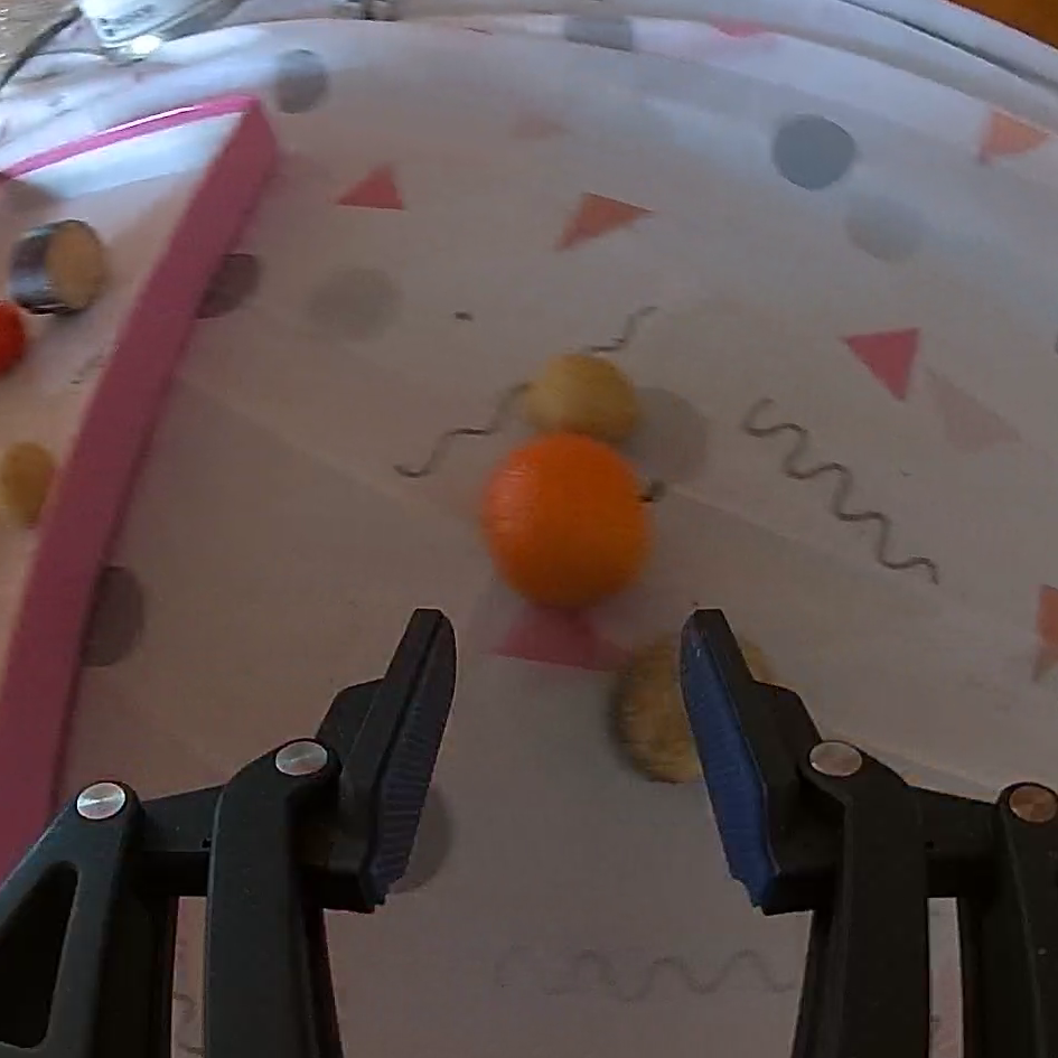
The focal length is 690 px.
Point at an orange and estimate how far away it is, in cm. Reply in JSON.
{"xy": [565, 523], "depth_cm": 14.1}
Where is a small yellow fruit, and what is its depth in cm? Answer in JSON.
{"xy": [583, 396], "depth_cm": 16.9}
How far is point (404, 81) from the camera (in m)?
0.26
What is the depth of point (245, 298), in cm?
21.6
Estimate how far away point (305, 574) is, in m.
0.17
